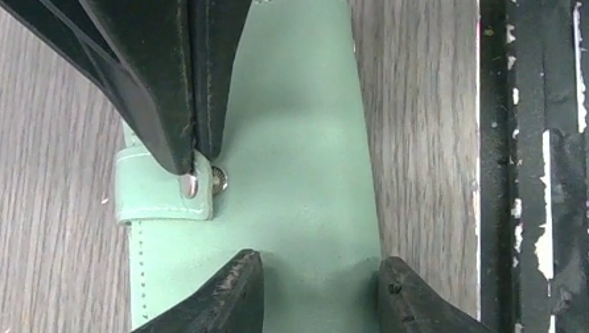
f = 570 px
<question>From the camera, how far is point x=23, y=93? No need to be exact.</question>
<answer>Close to 9in.</answer>
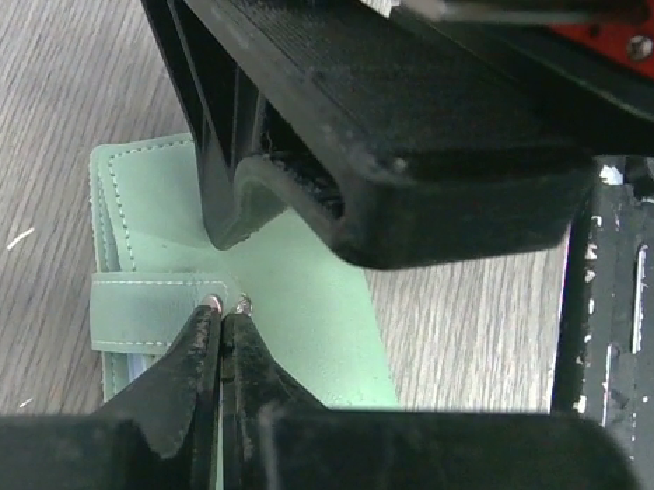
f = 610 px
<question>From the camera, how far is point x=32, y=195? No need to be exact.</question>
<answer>Close to 7in.</answer>
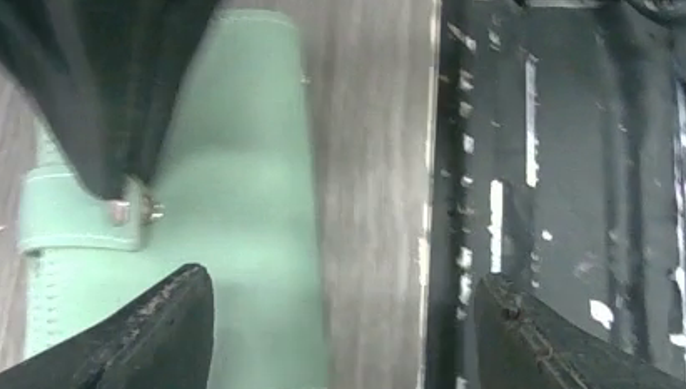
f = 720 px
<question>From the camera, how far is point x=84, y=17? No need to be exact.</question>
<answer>Close to 4in.</answer>
